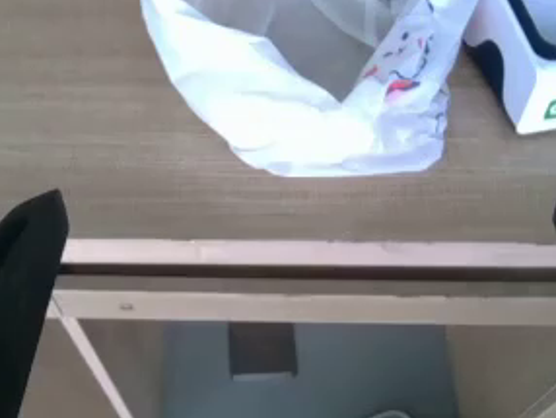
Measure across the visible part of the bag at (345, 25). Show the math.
Real size ≈ 21.2 cm
Edges: (146, 25), (465, 25)
Size in pixels = 465 − 146 = 319 px
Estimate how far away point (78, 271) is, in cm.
48.8
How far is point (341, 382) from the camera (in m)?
1.093
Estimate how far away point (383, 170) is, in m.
0.416
